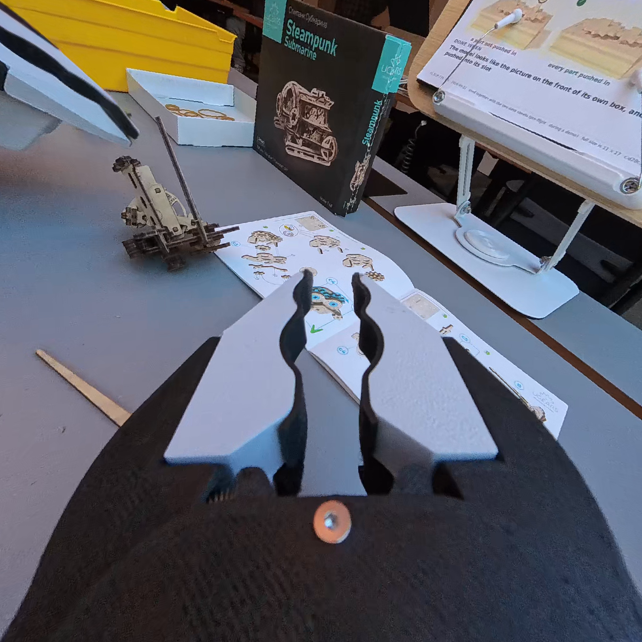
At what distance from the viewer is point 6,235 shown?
0.225 m

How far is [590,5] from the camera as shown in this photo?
235 millimetres

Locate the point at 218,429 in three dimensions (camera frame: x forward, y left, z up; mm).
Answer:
(72, 22, -23)

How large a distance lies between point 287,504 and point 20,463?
14.9 cm

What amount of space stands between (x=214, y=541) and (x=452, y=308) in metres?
0.289

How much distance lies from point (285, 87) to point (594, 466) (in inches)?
17.99

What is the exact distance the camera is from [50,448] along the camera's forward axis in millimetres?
148

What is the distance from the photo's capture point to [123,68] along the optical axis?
0.451 meters

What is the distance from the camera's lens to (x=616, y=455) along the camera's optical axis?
8.76 inches

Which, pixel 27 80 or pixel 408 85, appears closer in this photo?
pixel 27 80

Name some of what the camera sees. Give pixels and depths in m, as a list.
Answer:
- document stand (488,253): 0.385 m
- booklet (327,249): 0.309 m
- yellow bin (114,27): 0.412 m

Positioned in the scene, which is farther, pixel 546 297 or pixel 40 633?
pixel 546 297

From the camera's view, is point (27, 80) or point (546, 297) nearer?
point (27, 80)

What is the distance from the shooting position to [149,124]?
1.376 feet

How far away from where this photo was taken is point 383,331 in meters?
0.096

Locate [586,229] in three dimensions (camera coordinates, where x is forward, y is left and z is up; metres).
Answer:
(1.006, -0.900, 0.313)

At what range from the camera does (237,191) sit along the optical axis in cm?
35.1

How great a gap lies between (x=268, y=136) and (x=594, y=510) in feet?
1.542
